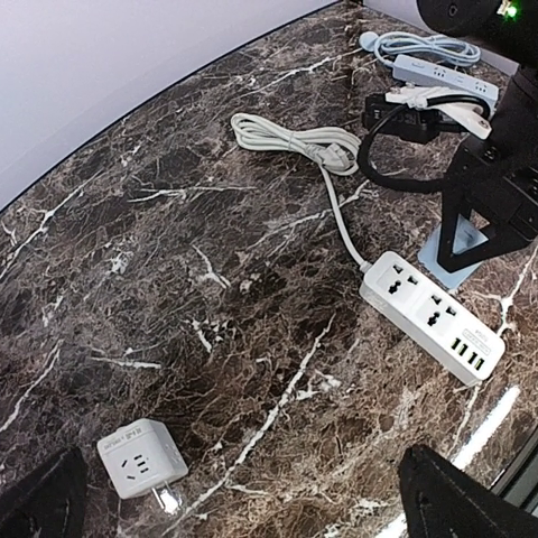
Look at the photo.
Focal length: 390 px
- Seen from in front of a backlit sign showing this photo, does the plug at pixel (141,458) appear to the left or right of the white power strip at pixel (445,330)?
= left
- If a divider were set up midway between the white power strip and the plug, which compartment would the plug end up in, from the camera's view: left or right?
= left
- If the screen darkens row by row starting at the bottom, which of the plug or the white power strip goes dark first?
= the plug
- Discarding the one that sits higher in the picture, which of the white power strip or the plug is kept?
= the plug
